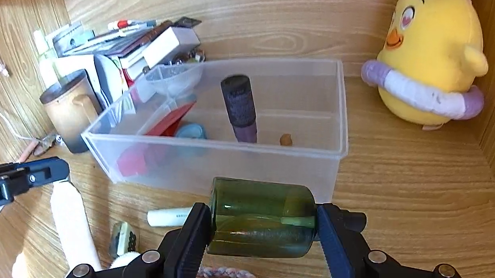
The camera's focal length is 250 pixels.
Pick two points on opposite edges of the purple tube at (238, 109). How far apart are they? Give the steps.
Real size: about 2.6 cm
Endpoints: (227, 112), (254, 107)
Size in pixels = sqrt((254 - 227)^2 + (112 - 107)^2) = 27 px
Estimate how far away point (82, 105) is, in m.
0.264
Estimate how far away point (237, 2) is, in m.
0.343
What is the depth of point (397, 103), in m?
0.242
